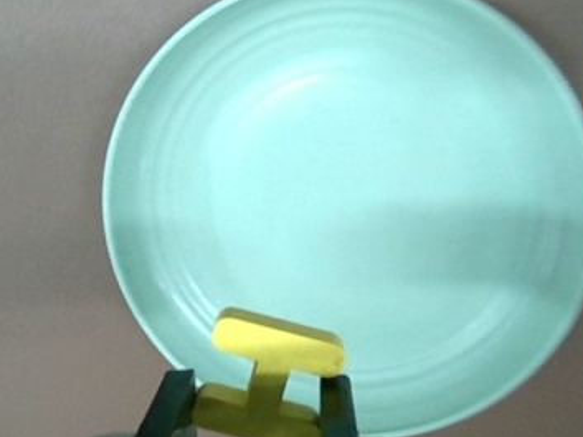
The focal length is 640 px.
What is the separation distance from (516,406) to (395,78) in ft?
0.540

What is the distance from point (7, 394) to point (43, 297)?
0.064 meters

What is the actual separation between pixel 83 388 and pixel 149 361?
41mm

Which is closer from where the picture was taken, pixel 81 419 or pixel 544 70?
pixel 544 70

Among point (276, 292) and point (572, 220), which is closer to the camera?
point (572, 220)

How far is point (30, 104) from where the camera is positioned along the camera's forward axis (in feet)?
0.936

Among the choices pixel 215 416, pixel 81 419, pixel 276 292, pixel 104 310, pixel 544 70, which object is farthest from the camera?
pixel 81 419

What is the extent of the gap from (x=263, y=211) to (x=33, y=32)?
0.416 ft

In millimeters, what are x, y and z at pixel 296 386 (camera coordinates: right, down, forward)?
(2, 58, 224)

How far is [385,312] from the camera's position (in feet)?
0.945

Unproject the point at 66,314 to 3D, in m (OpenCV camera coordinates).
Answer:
(-0.111, 0.047, 0.318)

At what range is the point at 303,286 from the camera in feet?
0.952

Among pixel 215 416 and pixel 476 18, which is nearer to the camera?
pixel 215 416

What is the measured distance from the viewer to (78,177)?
29.4 centimetres

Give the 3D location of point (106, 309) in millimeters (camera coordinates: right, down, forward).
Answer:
(-90, 44, 314)

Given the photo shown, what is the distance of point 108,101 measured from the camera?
0.280 meters

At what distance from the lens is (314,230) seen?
28.1 cm

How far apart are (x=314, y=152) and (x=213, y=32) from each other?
0.212 feet

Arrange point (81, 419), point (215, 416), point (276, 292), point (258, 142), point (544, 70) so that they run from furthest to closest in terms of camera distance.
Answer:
1. point (81, 419)
2. point (276, 292)
3. point (258, 142)
4. point (544, 70)
5. point (215, 416)

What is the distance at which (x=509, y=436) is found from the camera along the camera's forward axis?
12.11 inches

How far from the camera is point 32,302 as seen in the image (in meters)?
0.319

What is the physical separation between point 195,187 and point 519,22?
0.492 feet

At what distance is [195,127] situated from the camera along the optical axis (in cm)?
27.0
